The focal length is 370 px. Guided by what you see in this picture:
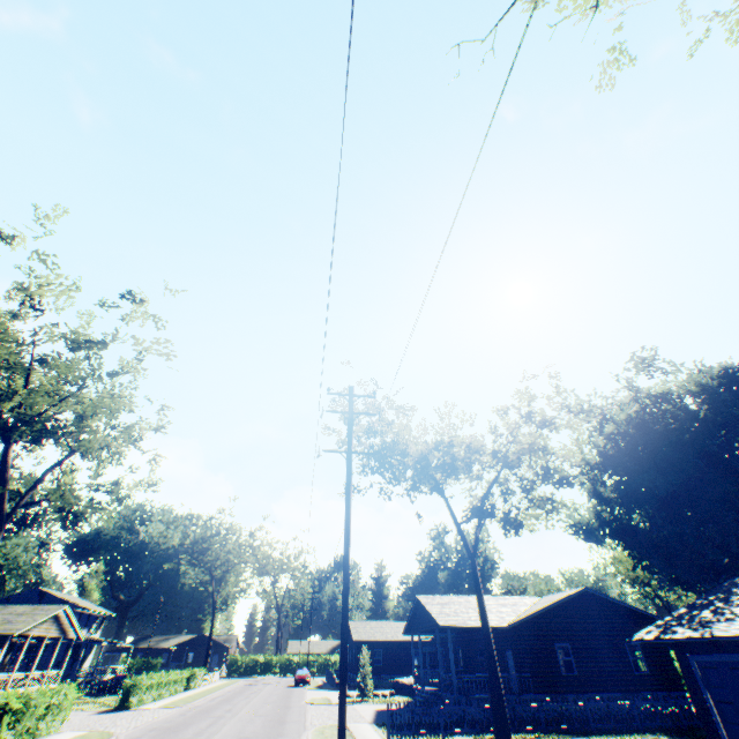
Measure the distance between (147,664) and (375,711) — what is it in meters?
64.4

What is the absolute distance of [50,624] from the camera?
32000 millimetres

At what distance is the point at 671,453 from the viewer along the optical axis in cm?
3556

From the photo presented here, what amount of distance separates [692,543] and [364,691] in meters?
30.2

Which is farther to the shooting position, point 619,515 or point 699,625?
point 619,515

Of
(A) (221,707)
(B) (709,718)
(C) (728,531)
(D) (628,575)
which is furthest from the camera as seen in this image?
(D) (628,575)

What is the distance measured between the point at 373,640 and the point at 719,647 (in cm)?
4180

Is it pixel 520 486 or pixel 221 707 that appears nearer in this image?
pixel 520 486

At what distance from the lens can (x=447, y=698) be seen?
22922 mm

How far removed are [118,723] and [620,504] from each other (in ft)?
134

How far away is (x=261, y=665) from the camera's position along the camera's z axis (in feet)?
223

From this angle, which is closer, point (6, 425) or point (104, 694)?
point (6, 425)

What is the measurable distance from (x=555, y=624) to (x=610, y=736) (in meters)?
8.06

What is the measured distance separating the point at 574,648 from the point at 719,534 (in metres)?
18.5

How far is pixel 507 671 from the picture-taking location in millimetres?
25359

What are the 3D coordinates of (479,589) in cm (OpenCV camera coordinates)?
(579, 1154, 1939)

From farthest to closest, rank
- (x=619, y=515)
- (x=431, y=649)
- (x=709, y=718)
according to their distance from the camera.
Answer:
(x=431, y=649) > (x=619, y=515) > (x=709, y=718)

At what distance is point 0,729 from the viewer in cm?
1456

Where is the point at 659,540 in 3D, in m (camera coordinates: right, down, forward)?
(25.84, 15.26, 32.88)

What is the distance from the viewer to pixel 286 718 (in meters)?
22.2

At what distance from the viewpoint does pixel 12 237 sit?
1919cm

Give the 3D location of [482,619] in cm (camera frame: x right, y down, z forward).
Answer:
(565, 1255, 1855)

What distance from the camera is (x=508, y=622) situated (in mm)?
24156
